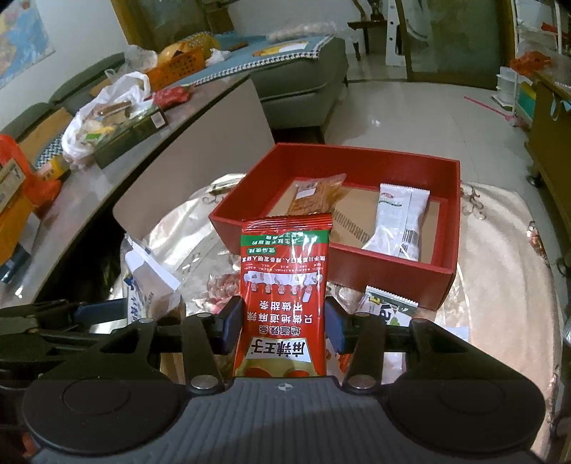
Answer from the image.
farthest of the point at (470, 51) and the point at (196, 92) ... the point at (470, 51)
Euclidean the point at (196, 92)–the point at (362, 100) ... 98 centimeters
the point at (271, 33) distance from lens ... 97 centimeters
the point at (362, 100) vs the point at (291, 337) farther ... the point at (362, 100)
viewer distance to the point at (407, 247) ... 27 centimeters
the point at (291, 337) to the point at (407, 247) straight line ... 20 centimeters
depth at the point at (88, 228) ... 33 centimeters
